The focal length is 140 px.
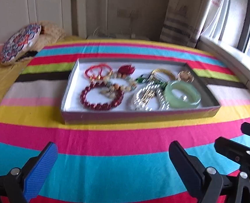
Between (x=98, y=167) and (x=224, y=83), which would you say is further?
(x=224, y=83)

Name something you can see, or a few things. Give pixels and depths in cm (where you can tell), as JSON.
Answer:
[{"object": "gold bracelet", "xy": [164, 71]}, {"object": "dark red bead bracelet", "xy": [84, 98]}, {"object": "pale green bangle", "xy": [168, 93]}, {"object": "shallow grey tray", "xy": [136, 115], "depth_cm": 19.7}, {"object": "round patterned cushion", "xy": [19, 43], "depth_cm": 58.1}, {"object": "clear crystal bracelet", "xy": [149, 96]}]

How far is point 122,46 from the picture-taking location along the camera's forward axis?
1.503 feet

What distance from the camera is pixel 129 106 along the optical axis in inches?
9.32

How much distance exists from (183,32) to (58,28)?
3.091 feet

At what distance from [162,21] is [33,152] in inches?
50.32

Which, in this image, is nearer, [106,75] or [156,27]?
[106,75]

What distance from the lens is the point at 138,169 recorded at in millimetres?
159

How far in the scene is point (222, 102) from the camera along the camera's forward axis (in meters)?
0.282

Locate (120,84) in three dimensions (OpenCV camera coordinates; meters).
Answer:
(-0.009, -0.035, 0.280)

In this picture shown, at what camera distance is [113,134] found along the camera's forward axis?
196mm

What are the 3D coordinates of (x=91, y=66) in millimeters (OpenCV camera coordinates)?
(-77, -81, 297)

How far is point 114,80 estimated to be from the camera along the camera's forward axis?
28.8cm

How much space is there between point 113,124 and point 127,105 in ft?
0.152

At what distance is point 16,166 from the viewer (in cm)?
13.1

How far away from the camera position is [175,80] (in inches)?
12.00

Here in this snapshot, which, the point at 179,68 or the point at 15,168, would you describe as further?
the point at 179,68

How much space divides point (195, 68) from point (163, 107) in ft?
0.841
